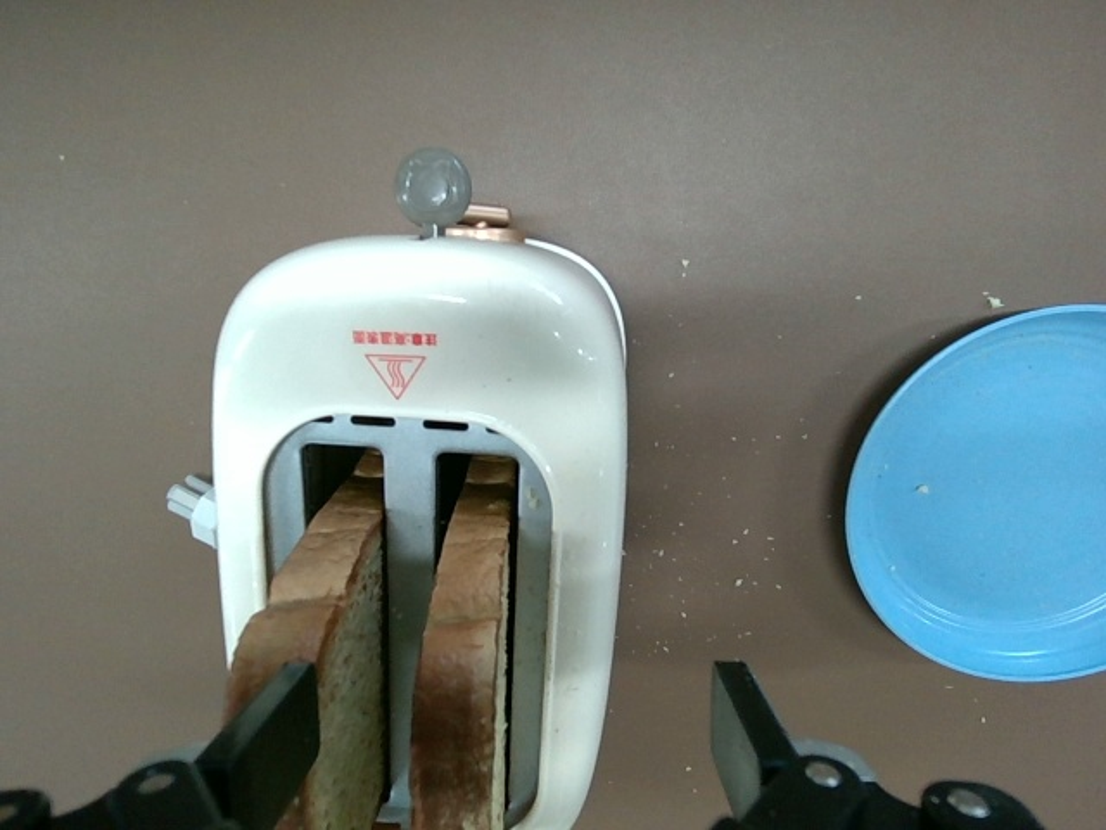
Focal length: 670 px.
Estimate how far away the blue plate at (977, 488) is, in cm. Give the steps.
Actual size ~ 18.1 cm
Edge pixels: (976, 332), (976, 673)
Size in the image = 673 - 332 = 341 px
Depth = focal length * actual size / size in the image = 670 * 18.1 / 341 = 35.6 cm
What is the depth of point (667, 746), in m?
0.40
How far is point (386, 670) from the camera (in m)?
0.22
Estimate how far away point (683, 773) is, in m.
0.41
